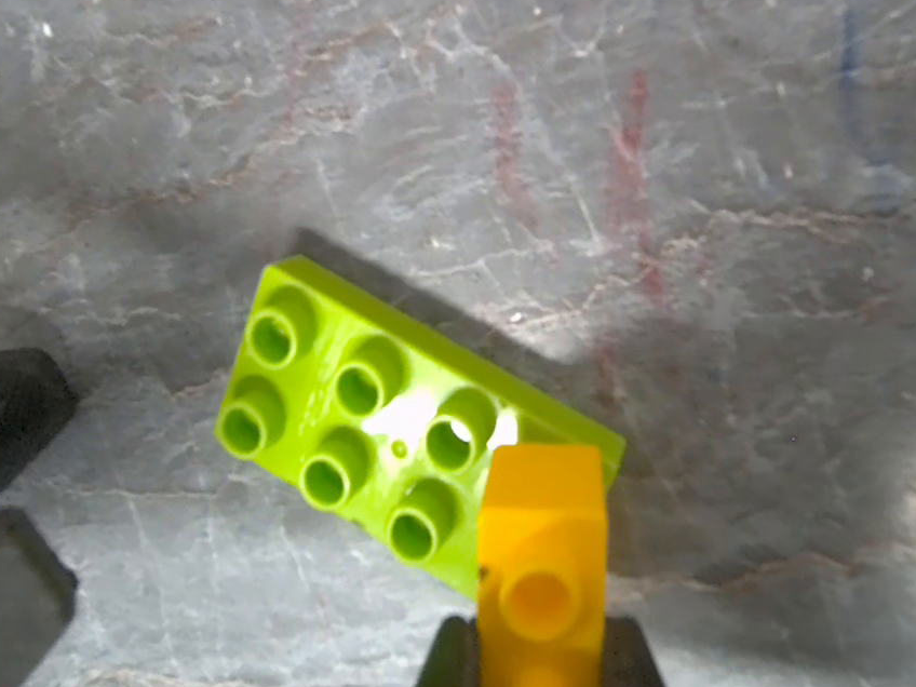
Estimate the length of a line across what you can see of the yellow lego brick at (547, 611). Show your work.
Actual size ≈ 1.5 cm
Edge pixels: (477, 611), (604, 611)
Size in pixels = 604 - 477 = 127 px
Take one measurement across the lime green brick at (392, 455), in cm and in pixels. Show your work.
Actual size ≈ 3.0 cm
Edge pixels: (355, 523), (456, 344)
Size in pixels = √((456 - 355)² + (523 - 344)²) = 206 px
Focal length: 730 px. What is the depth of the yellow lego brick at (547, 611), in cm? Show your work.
Depth = focal length × actual size / size in pixels = 730 × 1.5 / 127 = 8.6 cm
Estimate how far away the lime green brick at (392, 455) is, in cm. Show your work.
Depth = focal length × actual size / size in pixels = 730 × 3.0 / 206 = 10.6 cm
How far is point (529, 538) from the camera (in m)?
0.09
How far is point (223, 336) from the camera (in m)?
0.13
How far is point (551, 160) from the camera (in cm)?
10.9
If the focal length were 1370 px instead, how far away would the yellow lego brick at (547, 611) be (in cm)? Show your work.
Depth = focal length × actual size / size in pixels = 1370 × 1.5 / 127 = 16.2 cm
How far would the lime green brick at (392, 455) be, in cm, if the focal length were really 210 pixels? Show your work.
Depth = focal length × actual size / size in pixels = 210 × 3.0 / 206 = 3.1 cm
